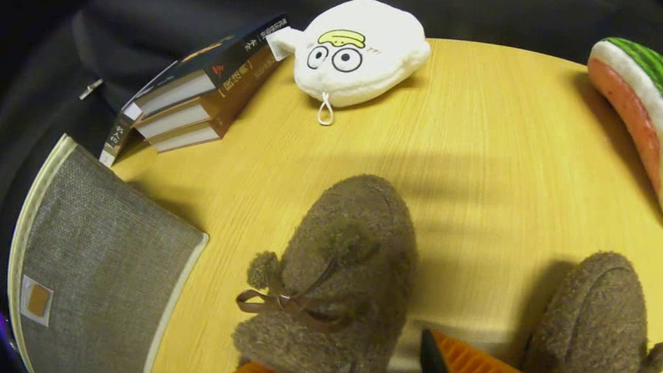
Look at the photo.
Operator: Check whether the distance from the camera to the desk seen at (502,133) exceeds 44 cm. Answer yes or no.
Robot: no
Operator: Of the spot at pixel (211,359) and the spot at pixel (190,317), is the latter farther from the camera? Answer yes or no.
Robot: yes
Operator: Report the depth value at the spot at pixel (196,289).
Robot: 22.8 cm
